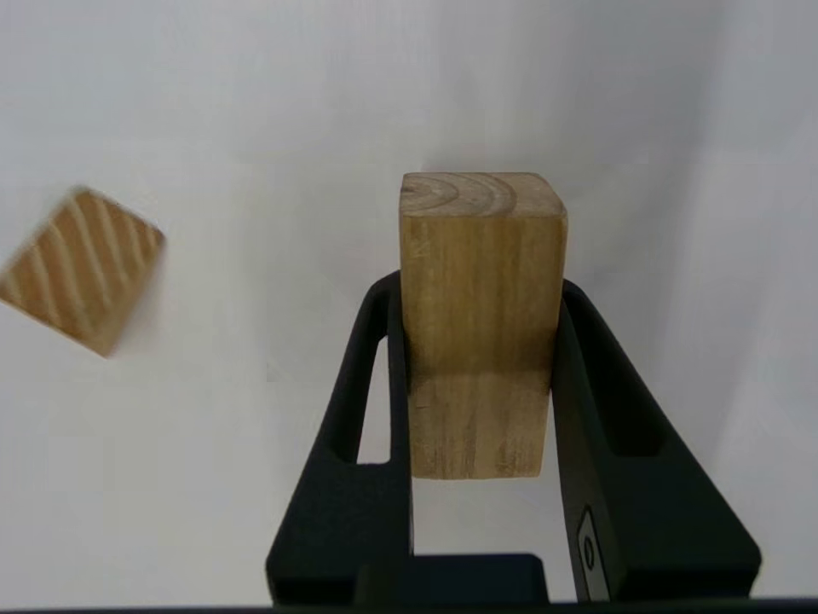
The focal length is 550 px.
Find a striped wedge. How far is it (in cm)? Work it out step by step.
Position in the image: (77, 270)
Endpoints: (48, 326), (115, 202)
Size in the image = sqrt((115 - 48)^2 + (326 - 202)^2) = 141 px
Real size ≈ 3.6 cm
Distance from the camera = focal length * real size / size in the image = 550 * 3.6 / 141 = 14.0 cm
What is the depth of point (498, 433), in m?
0.117
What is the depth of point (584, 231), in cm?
14.3
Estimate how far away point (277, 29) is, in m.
0.125
